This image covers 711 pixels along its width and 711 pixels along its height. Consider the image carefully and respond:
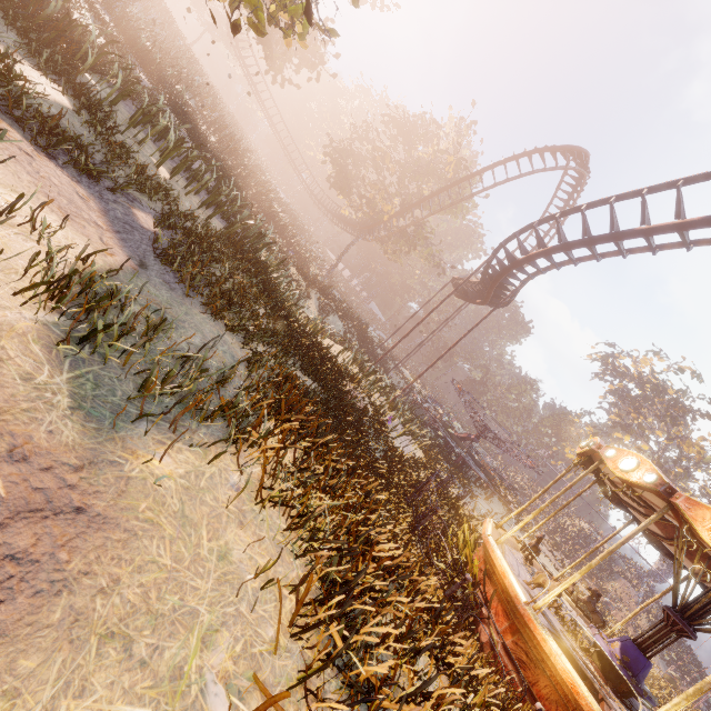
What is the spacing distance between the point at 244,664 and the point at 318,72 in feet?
93.8

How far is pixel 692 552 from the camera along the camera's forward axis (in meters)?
9.65

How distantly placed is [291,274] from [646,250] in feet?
55.0

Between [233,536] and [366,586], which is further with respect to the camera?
[366,586]

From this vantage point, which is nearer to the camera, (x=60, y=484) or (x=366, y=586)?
(x=60, y=484)

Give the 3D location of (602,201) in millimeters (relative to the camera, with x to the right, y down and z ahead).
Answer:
(8968, -5583, 12898)

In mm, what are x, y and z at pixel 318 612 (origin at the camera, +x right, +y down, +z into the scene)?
(-274, 1896, 2621)

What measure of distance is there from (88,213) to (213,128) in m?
27.1

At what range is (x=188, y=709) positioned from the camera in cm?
163

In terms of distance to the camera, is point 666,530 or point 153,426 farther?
point 666,530

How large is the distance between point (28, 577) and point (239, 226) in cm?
1001

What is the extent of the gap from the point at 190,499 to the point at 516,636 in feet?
25.7

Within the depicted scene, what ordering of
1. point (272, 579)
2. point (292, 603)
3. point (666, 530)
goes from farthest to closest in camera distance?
point (666, 530), point (292, 603), point (272, 579)

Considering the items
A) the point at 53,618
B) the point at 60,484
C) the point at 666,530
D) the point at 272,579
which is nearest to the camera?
the point at 53,618

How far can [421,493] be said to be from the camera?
414 inches

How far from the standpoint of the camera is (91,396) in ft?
8.26

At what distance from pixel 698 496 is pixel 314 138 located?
78622 millimetres

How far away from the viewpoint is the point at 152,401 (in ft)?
9.75

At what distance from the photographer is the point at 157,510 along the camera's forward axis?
7.40 feet

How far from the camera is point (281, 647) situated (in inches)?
88.5

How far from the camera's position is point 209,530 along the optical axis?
2.46 metres

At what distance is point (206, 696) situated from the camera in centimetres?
173

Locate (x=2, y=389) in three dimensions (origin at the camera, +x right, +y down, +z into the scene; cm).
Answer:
(-203, 20, 205)
